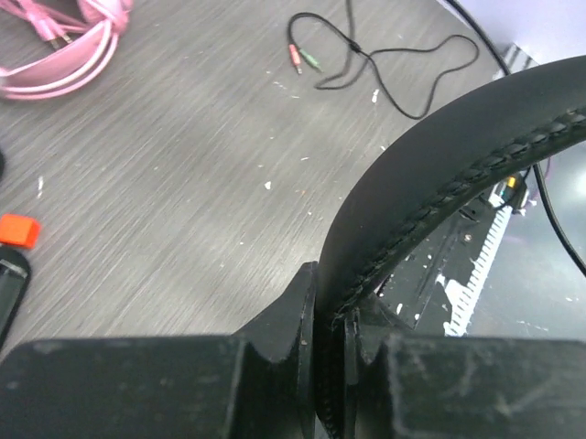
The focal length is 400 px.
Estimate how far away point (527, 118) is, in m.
0.074
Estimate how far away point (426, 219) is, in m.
0.079
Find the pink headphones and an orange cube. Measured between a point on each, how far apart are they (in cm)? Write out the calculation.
Pink headphones: pixel (56, 75), depth ≈ 41.3 cm
Orange cube: pixel (18, 229), depth ≈ 36.9 cm
Difference across the image ≈ 16.2 cm
Depth difference = 41.3 - 36.9 = 4.4 cm
Straight-line distance = sqrt(difference across the image^2 + depth difference^2) = sqrt(16.2^2 + 4.4^2) = 16.8 cm
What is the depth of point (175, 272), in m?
0.430
